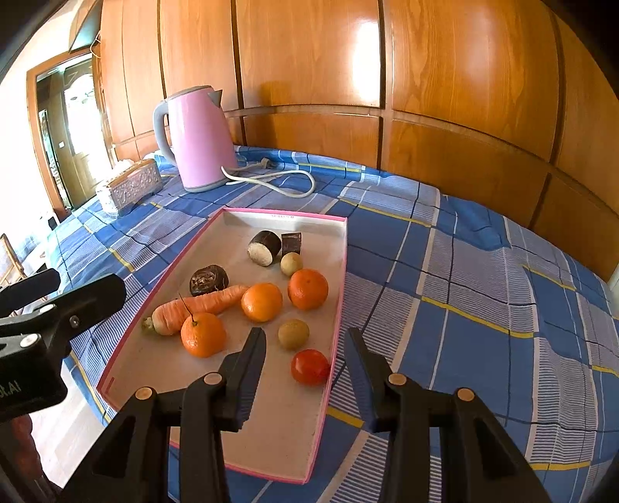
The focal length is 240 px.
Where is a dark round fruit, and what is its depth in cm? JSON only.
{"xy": [209, 279], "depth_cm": 23.5}
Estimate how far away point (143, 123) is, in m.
0.725
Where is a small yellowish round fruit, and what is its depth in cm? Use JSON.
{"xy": [293, 334], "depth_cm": 19.3}
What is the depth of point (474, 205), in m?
0.372
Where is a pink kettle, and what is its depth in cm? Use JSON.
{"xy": [201, 139], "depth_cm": 41.5}
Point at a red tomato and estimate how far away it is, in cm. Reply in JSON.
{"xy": [310, 366], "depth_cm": 16.6}
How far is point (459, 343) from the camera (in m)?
0.196
